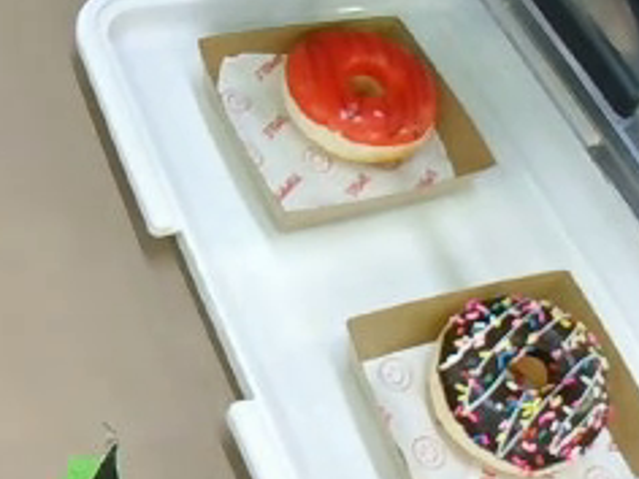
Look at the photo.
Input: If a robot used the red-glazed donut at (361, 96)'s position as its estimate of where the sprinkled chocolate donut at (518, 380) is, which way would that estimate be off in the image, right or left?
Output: left
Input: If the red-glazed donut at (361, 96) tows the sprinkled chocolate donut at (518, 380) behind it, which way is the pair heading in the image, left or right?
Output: left
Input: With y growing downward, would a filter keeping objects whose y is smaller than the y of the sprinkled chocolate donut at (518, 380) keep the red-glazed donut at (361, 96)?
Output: yes
